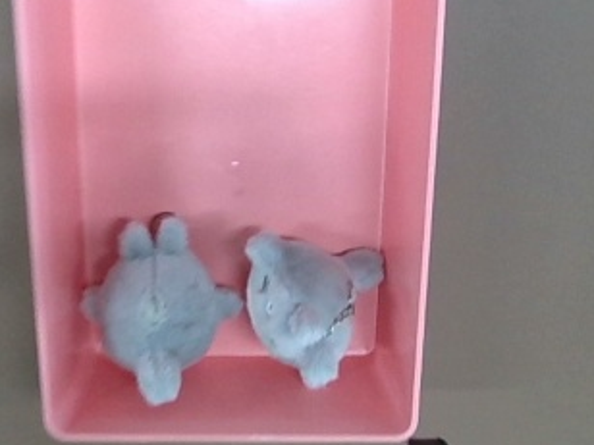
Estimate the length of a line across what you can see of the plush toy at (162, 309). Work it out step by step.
Actual size ≈ 9.0 cm
Edge pixels: (119, 254), (200, 357)
Apparent size = √((200 - 119)² + (357 - 254)²) = 131 px
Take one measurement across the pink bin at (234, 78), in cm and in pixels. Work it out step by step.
Actual size ≈ 24.1 cm
Edge pixels: (27, 181), (432, 181)
Apparent size = 432 - 27 = 405 px
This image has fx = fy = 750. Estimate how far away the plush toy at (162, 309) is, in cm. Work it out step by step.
Depth = focal length × actual size / apparent size = 750 × 9.0 / 131 = 51.5 cm
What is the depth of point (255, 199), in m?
0.544
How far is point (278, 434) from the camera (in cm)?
48.5
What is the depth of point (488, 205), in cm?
54.2
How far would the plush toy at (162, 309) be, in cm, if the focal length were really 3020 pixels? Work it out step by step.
Depth = focal length × actual size / apparent size = 3020 × 9.0 / 131 = 207.5 cm
